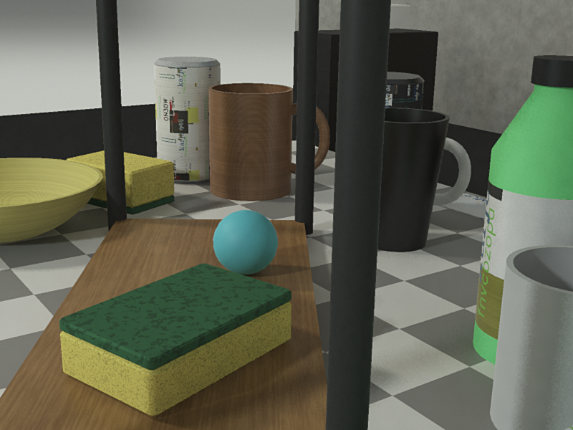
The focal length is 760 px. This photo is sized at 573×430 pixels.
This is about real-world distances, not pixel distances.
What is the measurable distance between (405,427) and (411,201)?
0.803 ft

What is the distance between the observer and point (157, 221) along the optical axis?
24.23 inches

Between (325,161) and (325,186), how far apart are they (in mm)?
114

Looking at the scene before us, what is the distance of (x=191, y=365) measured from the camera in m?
0.35

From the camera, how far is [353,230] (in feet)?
0.81

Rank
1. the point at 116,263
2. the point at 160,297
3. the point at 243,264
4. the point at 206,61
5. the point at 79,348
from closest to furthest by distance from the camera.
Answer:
the point at 79,348
the point at 160,297
the point at 243,264
the point at 116,263
the point at 206,61

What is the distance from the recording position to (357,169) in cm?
23.9

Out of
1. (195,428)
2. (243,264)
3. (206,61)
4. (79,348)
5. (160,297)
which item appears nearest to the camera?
(195,428)

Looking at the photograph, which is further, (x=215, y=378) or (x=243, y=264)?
(x=243, y=264)

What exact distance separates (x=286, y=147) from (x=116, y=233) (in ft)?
0.67

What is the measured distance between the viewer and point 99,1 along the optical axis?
56.4 cm

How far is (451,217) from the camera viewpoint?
674 millimetres

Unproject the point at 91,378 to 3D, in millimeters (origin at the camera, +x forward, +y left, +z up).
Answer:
(358, 92, -77)

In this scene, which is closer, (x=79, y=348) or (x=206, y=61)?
(x=79, y=348)

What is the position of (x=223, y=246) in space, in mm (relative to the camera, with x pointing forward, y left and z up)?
(486, 41, -20)

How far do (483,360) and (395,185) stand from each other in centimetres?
18.1

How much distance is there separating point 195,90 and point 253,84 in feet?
0.20

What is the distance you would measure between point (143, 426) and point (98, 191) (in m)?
0.39

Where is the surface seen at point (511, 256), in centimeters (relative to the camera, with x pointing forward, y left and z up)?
(34.9, -10.3, -1.9)

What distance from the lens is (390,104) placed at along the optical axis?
73.2 cm

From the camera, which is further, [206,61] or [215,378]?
[206,61]

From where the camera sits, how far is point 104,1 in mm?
564

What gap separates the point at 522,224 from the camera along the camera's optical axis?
1.258 ft
